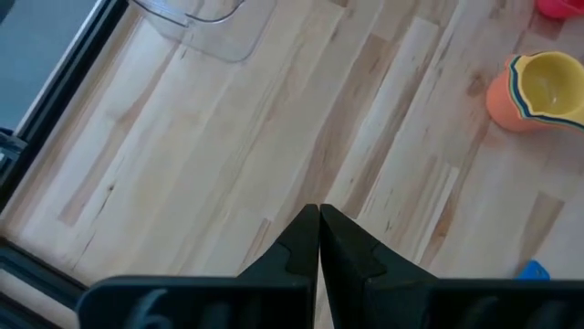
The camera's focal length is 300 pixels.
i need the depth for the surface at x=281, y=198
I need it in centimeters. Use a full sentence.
The distance between the lens and the surface at x=281, y=198 is 36.5 centimeters.

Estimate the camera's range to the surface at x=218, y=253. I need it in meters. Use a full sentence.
The surface at x=218, y=253 appears at a camera distance of 0.358 meters.

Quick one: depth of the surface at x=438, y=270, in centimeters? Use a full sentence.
Looking through the camera, the surface at x=438, y=270 is about 34.7 centimeters away.

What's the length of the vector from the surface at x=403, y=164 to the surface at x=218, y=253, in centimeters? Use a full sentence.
The real-world distance between the surface at x=403, y=164 and the surface at x=218, y=253 is approximately 25.2 centimeters.

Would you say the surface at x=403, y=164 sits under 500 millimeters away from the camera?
yep

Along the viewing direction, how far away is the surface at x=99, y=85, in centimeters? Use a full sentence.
Seen from the camera, the surface at x=99, y=85 lies at a depth of 39.5 centimeters.

